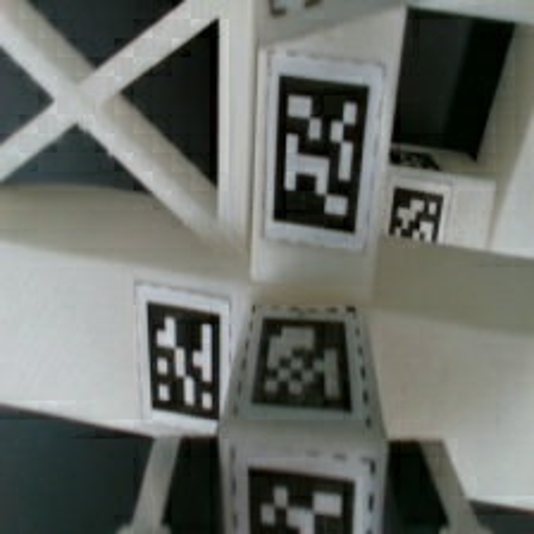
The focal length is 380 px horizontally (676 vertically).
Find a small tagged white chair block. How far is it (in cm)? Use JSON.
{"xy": [303, 442], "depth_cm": 6.3}
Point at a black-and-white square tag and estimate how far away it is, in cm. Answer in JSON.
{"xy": [323, 113], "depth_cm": 8.3}
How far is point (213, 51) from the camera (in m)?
0.179
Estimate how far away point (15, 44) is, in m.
0.088
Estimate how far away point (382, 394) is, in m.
0.096
